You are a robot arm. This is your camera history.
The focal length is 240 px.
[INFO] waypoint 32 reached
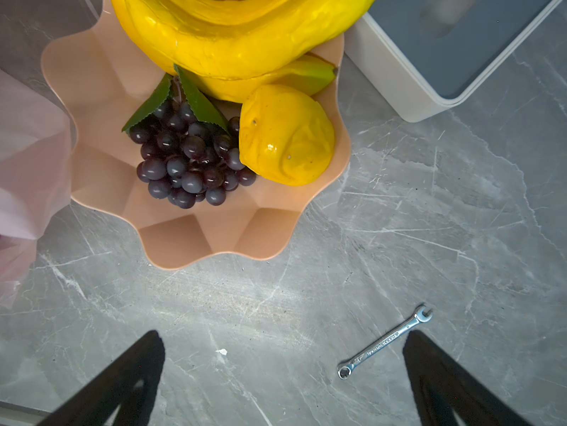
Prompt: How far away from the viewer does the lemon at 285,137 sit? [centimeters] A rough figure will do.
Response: ~17 cm

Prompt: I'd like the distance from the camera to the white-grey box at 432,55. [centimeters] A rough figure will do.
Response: ~20 cm

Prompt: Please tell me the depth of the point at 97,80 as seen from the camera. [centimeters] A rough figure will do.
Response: ~21 cm

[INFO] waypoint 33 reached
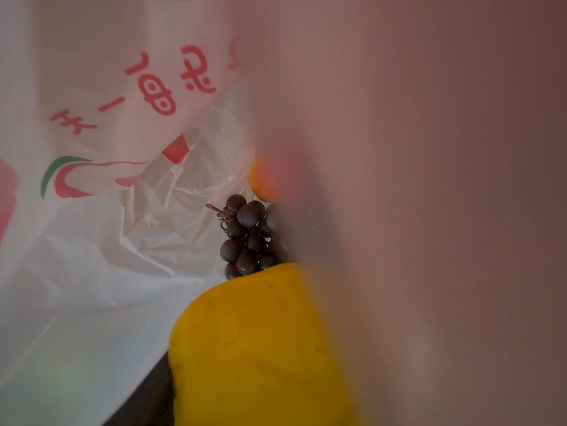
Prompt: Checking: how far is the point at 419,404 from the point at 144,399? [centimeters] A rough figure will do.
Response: ~8 cm

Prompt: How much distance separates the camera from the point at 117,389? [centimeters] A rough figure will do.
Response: ~22 cm

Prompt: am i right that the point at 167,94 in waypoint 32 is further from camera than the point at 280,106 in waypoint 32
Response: Yes

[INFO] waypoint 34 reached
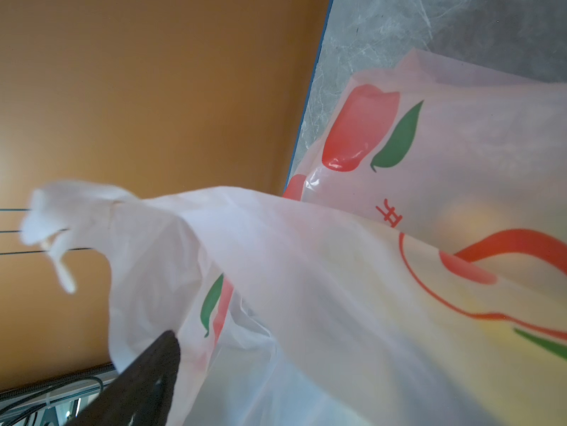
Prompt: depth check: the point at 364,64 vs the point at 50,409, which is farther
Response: The point at 50,409

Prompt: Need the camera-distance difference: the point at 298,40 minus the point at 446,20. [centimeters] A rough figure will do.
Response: ~21 cm

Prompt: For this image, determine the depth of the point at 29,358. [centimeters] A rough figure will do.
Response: ~47 cm

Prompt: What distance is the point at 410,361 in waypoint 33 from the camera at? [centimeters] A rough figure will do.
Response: ~8 cm

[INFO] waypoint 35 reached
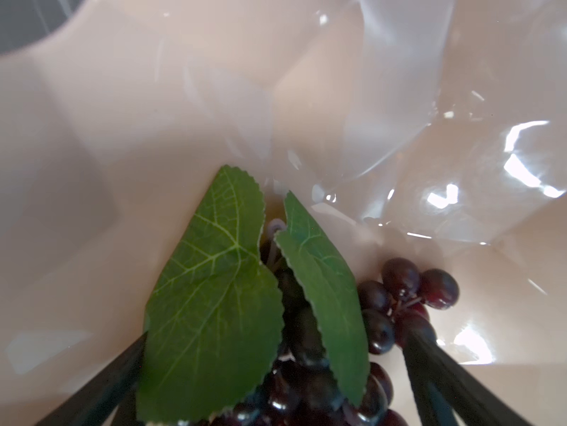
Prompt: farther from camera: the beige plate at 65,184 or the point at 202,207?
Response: The point at 202,207

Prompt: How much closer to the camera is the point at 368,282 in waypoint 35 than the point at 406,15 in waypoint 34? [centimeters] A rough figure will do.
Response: 13 cm

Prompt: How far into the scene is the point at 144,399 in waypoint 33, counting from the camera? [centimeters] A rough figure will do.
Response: ~7 cm

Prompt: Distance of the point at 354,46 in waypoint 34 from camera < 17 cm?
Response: No

